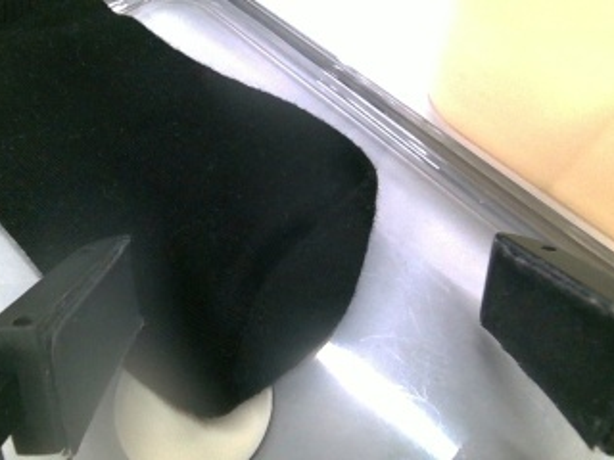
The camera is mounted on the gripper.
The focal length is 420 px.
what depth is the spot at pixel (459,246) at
11.8cm
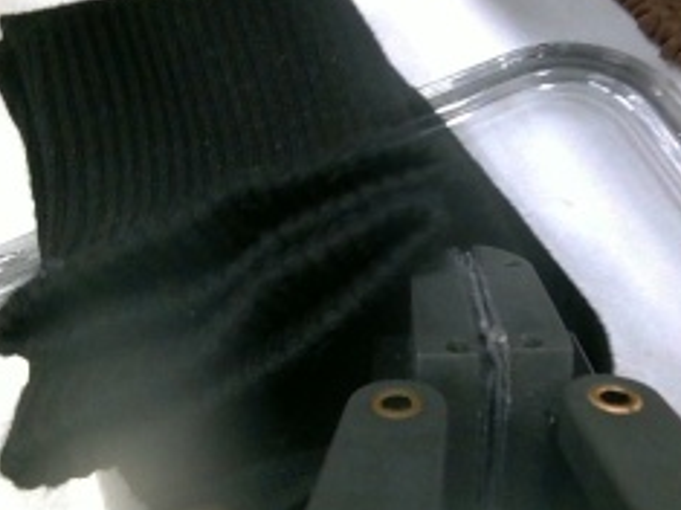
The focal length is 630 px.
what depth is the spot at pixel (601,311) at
12.3cm
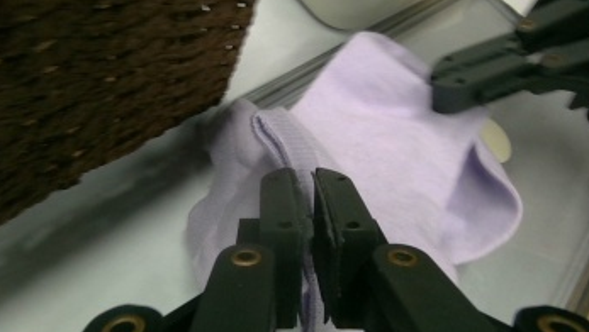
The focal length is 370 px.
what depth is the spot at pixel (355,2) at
22.2cm
